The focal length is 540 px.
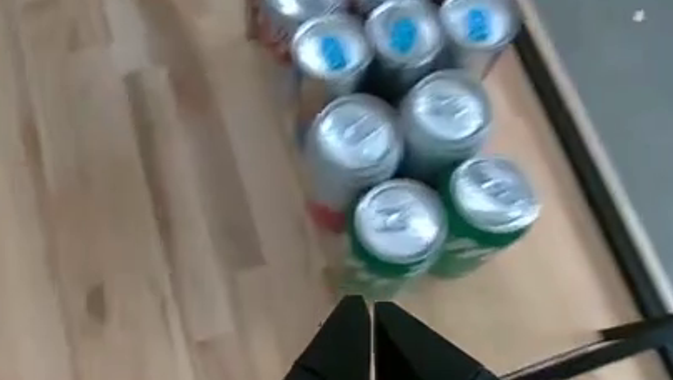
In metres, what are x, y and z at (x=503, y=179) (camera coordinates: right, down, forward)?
(0.109, -0.007, 0.354)

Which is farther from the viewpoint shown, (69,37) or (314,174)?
(69,37)

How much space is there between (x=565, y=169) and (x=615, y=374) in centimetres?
20.3

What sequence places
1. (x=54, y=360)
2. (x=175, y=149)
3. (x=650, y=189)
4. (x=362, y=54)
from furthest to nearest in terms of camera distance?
(x=650, y=189) > (x=175, y=149) > (x=54, y=360) > (x=362, y=54)

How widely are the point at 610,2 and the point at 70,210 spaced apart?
1.812 m

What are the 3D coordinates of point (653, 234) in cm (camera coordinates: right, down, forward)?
(87.3, 12.2, 148.2)

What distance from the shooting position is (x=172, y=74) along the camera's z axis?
556 millimetres

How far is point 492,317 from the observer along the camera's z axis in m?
0.446

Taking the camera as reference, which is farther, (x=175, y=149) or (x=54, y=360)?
(x=175, y=149)

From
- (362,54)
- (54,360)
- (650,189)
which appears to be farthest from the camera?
(650,189)

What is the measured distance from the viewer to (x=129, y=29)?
571 mm

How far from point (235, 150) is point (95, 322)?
0.663ft

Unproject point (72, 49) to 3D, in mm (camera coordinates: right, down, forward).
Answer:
(-270, -143, 556)

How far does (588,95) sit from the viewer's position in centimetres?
163.4

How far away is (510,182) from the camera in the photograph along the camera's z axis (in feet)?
1.161

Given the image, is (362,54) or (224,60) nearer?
(362,54)

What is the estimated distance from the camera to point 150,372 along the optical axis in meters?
0.449

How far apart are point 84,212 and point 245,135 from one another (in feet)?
0.548

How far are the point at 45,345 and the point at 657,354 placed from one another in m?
0.548

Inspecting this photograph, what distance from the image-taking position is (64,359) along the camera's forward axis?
44.6 cm

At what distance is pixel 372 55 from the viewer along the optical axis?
0.376 m

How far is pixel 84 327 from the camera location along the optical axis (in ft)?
1.499

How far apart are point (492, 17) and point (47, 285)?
0.426 meters
